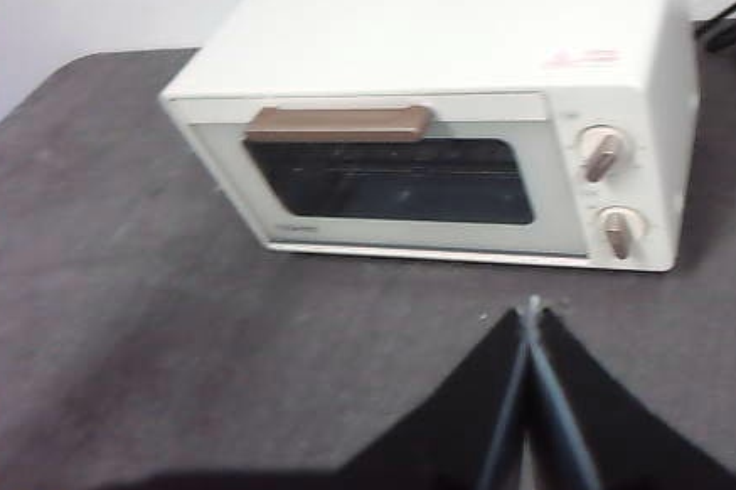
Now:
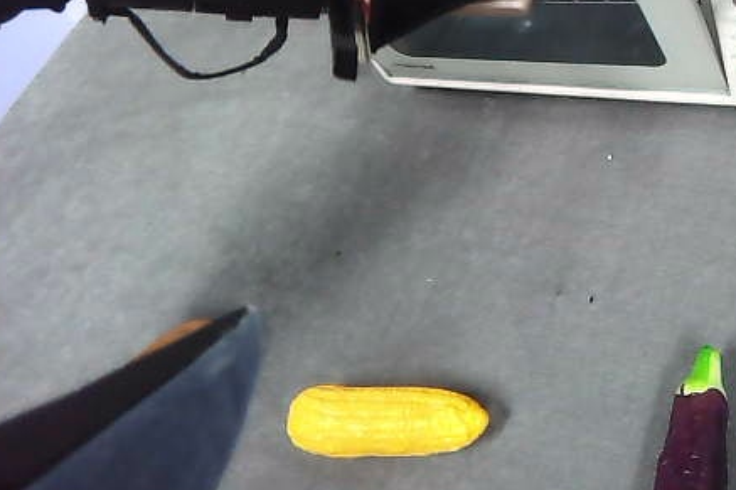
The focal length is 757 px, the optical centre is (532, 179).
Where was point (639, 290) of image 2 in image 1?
hidden
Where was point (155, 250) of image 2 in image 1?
[0, 425]
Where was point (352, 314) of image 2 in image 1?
hidden
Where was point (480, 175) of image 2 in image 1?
[358, 337]
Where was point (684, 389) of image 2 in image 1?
out of view
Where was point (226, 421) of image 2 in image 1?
on the gripper
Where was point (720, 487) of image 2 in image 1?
out of view
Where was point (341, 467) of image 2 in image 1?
out of view
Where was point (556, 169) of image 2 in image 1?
[432, 329]
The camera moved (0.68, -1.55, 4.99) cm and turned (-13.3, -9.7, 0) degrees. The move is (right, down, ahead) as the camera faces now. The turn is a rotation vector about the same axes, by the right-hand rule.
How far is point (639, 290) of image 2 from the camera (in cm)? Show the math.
Same point in image 1: hidden, so can't triangulate
Estimated depth ≈ 49.3 cm
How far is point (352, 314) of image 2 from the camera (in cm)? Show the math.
Same point in image 1: hidden, so can't triangulate
Estimated depth ≈ 55.9 cm
